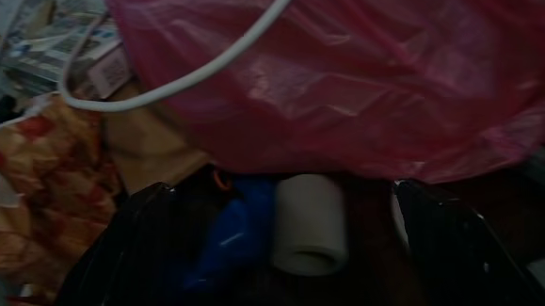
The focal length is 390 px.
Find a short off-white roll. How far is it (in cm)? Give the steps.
Position in the image: (309, 227)
Edges: (308, 276), (315, 174)
Apparent size = √((315 - 308)² + (276 - 174)²) = 102 px
Real size ≈ 4.4 cm
Depth = focal length · real size / apparent size = 390 · 4.4 / 102 = 16.8 cm
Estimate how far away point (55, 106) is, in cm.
15.7
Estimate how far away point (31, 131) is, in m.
0.145
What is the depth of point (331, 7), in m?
0.132
